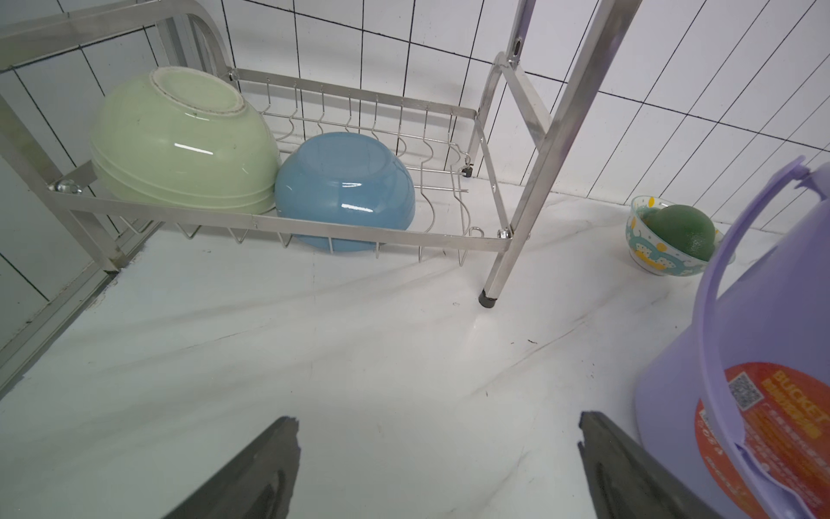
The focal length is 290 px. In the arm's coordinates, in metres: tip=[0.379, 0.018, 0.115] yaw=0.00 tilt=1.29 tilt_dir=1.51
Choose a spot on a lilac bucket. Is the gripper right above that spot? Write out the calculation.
Lilac bucket: pixel (736, 431)
Going straight down, the gripper lands at: (391, 494)
Offset right in the picture ≈ 0.150 m
Offset up in the picture ≈ 0.013 m
Picture right, in the arm's axes = (cos(yaw), sin(yaw)) = (cos(0.00), sin(0.00)) = (1.000, 0.000)
Picture up, in the arm's axes = (-sin(yaw), cos(yaw)) = (0.000, 1.000)
Move = offset right × picture right + offset up × picture up = 0.150 × (1.000, 0.000) + 0.013 × (0.000, 1.000) = (0.150, 0.013) m
Goal = tip + move = (0.379, 0.018) + (0.150, 0.013) = (0.529, 0.031) m
Length of the move = √(0.150² + 0.013²) = 0.151 m
Lined up (within 0.02 m)? 0.151 ≥ 0.02, so no
